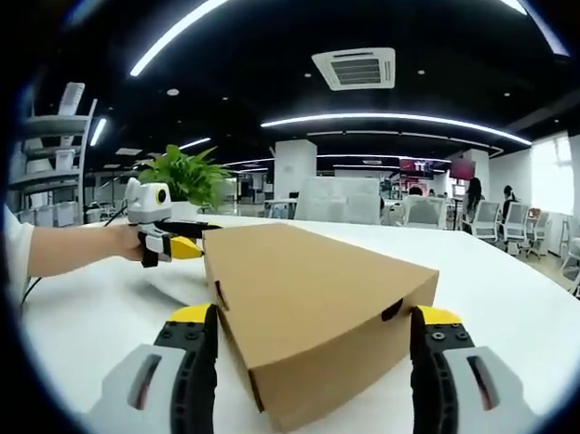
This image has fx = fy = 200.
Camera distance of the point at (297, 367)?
0.06 m.
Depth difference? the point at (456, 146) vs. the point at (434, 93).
1.77 m.
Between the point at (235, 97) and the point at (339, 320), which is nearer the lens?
The point at (339, 320).
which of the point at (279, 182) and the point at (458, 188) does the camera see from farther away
The point at (279, 182).
